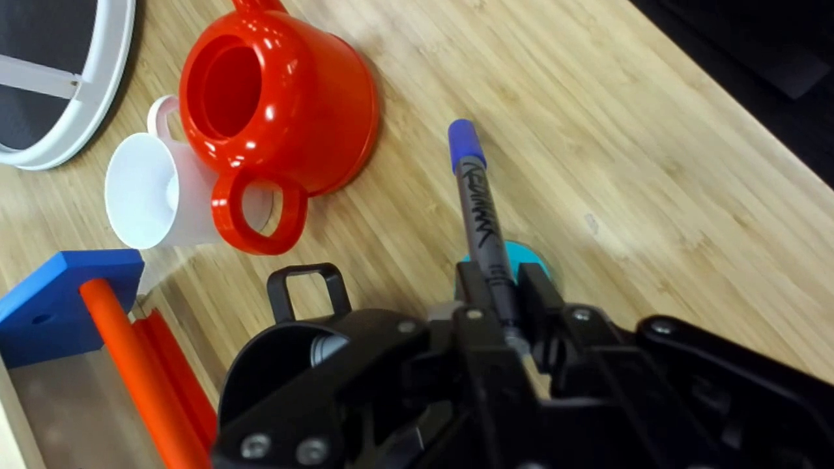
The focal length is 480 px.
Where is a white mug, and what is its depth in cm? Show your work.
Position in the image: (160, 181)
Opposite edges: (154, 102), (165, 245)
Span in pixels = sqrt((165 - 154)^2 + (245 - 102)^2) = 143 px
Physical span ≈ 9.4 cm
Depth = focal length * physical span / span in pixels = 480 * 9.4 / 143 = 31.6 cm
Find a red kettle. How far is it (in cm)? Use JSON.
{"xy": [279, 109], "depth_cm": 24.3}
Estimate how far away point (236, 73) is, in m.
0.28
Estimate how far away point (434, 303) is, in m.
0.30
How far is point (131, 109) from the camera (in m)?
0.44
